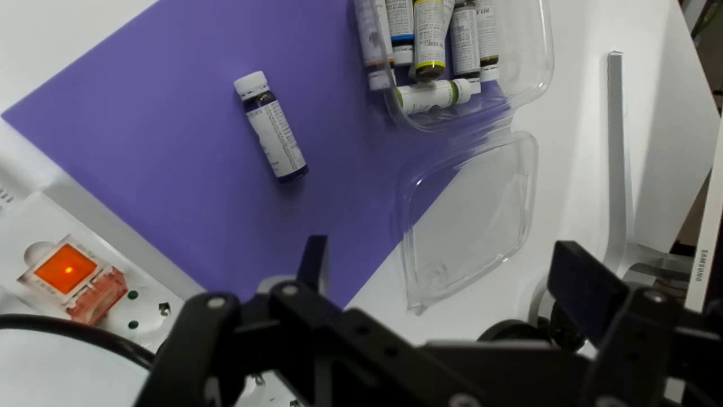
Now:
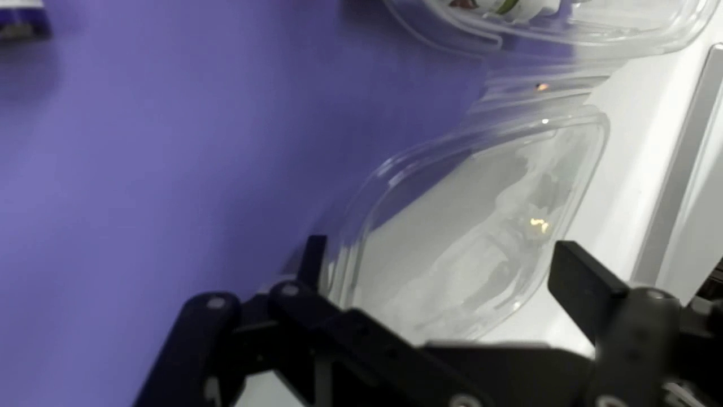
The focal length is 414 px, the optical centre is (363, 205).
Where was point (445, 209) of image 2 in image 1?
[454, 198]
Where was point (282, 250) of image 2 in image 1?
[382, 232]
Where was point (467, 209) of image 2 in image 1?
[467, 195]
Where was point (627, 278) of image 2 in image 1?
[603, 216]
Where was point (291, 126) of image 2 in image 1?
[374, 178]
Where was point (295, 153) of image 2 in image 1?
[378, 188]
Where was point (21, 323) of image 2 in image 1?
hidden
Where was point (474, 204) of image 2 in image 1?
[470, 191]
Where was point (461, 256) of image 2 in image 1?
[471, 221]
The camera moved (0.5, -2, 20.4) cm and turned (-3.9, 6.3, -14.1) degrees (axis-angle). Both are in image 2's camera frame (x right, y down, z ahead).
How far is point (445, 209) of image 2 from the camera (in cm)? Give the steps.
In image 1: (454, 198)
Lens distortion: small
Without the rotation = (454, 198) rotated by (3.9, -6.3, 14.1) degrees = (410, 187)
Parallax in x = 410 - 445 = -35 px
Pixels from centre = 410 - 363 = 47 px
Depth = (focal length * move right - pixels from centre * move ahead) / parallax = (414 * 0.5 - 47 * 20.4) / (-35) = (207 - 958.8) / (-35) = -751.8 / (-35) = 21.5 cm
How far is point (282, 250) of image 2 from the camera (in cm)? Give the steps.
In image 1: (382, 232)
Lens distortion: small
Without the rotation = (382, 232) rotated by (3.9, -6.3, 14.1) degrees = (333, 202)
Parallax in x = 333 - 282 = 51 px
Pixels from centre = 333 - 363 = -30 px
Depth = (focal length * move right - pixels from centre * move ahead) / parallax = (414 * 0.5 - (-30) * 20.4) / 51 = (207 - (-612)) / 51 = 819 / 51 = 16.1 cm
